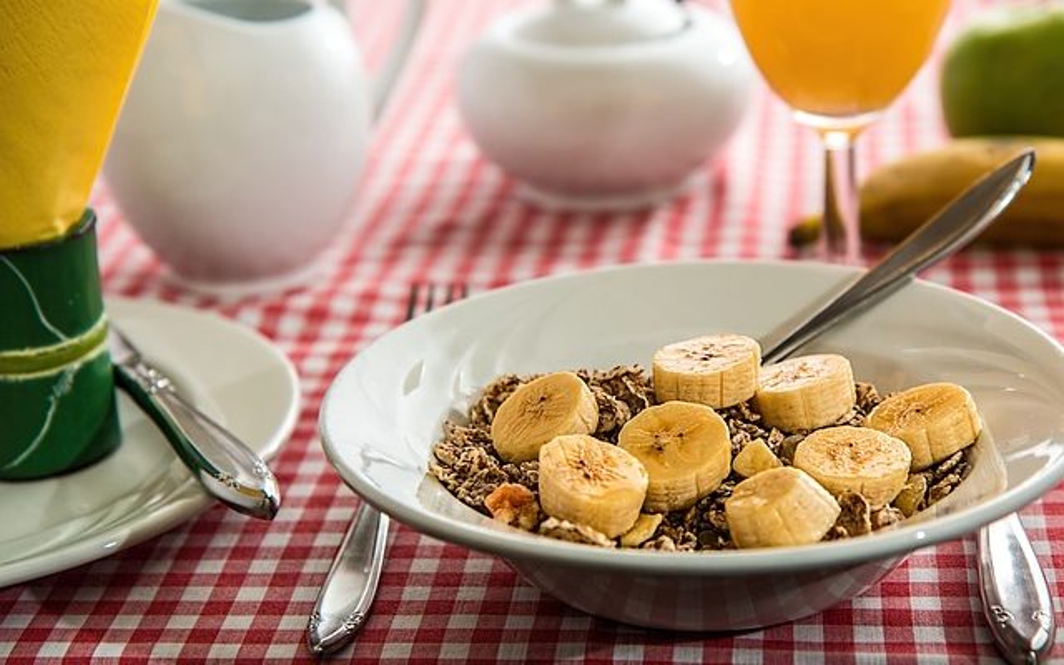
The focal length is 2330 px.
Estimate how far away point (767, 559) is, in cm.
54.5
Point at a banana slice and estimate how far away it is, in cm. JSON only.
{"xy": [930, 421], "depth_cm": 62.3}
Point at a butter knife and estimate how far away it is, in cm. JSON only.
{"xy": [197, 436], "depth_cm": 69.6}
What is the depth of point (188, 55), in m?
0.856
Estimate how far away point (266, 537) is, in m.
0.689
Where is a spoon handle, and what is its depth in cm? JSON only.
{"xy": [911, 255], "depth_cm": 71.9}
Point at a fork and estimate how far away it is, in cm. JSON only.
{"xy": [363, 532], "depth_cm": 66.5}
